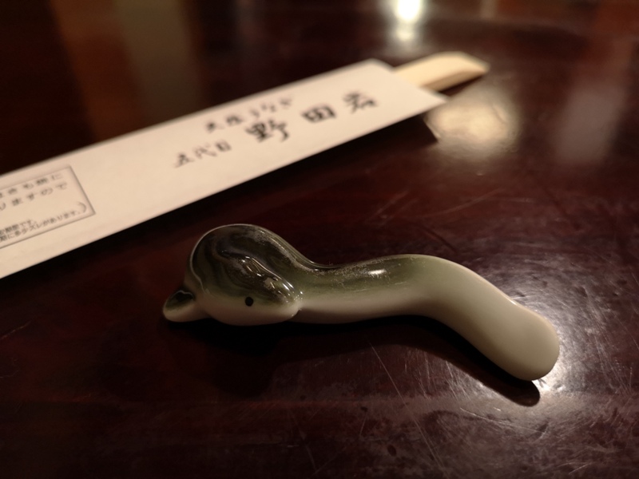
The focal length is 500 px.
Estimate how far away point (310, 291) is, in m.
0.082
